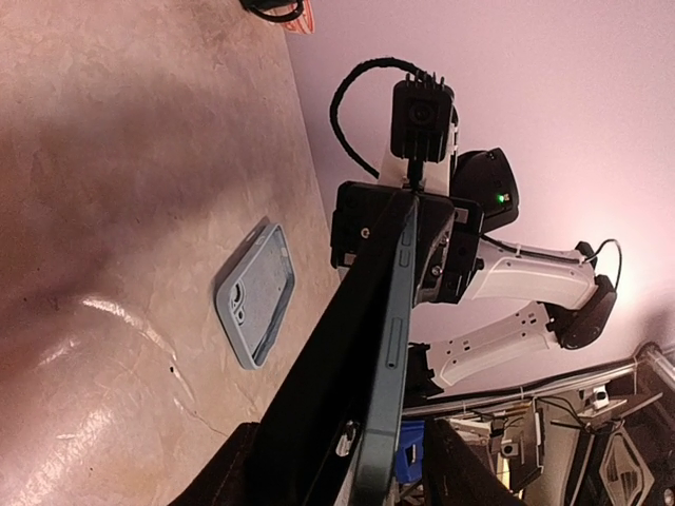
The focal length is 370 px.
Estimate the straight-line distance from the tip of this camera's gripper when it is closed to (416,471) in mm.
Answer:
899

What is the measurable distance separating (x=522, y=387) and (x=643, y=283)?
38.5 cm

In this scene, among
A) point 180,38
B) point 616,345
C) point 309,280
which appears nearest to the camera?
point 180,38

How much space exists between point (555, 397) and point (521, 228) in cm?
45.8

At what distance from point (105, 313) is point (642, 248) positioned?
0.915 m

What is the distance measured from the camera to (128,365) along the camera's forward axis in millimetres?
158

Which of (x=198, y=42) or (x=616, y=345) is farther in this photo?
(x=616, y=345)

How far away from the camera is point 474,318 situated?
746mm

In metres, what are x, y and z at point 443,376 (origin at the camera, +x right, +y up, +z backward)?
(0.157, -0.184, -0.523)

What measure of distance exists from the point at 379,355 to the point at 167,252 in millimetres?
164

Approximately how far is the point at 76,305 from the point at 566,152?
2.500 feet

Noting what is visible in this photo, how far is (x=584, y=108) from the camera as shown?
576mm

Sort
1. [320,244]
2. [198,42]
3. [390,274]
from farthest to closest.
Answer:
[320,244], [198,42], [390,274]

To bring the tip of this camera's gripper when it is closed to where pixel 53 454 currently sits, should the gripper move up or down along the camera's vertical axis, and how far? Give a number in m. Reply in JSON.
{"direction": "down", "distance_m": 0.028}

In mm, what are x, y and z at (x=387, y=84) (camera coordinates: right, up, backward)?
(87, 301, -614)

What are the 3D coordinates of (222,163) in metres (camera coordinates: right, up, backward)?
(-0.098, 0.075, -0.297)

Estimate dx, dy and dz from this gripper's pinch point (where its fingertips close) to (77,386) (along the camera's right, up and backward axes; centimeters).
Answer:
(-11.2, -0.5, -3.0)

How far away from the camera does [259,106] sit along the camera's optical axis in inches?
15.96

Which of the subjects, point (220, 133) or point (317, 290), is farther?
point (317, 290)

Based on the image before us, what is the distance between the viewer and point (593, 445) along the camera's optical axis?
10.761 ft

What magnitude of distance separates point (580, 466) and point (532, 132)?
184.60 inches

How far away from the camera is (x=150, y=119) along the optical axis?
203 mm

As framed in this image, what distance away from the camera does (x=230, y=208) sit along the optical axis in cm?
30.2

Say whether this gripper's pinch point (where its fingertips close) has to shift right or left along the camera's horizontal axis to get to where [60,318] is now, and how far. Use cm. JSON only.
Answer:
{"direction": "left", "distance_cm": 11.6}

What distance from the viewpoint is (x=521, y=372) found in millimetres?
774

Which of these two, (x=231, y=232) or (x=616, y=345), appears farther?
(x=616, y=345)

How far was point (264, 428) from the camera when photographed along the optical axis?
0.076m
